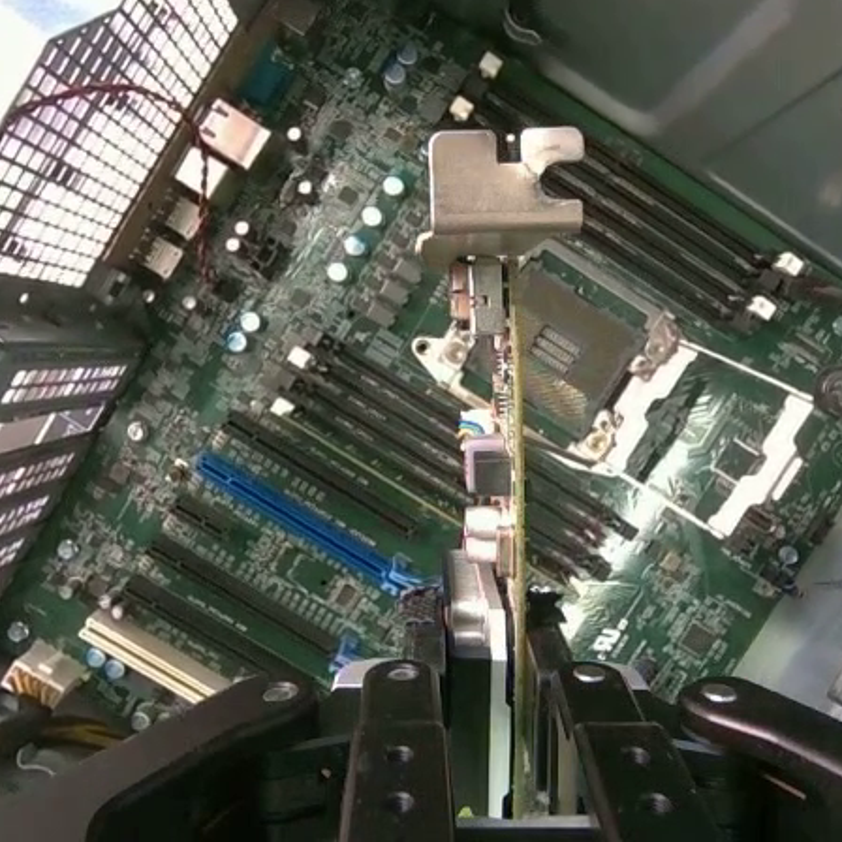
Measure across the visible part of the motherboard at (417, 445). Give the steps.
Physical size ≈ 29.5 cm
Edge pixels: (150, 289), (751, 641)
Apparent size = √((751 − 150)² + (641 − 289)²) = 696 px
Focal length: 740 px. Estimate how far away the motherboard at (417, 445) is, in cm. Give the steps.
Distance = focal length × physical size / apparent size = 740 × 29.5 / 696 = 31.4 cm
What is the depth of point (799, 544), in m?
0.317
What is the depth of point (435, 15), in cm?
29.9
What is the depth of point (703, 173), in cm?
30.0
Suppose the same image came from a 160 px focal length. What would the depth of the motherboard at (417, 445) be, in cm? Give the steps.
Distance = focal length × physical size / apparent size = 160 × 29.5 / 696 = 6.8 cm
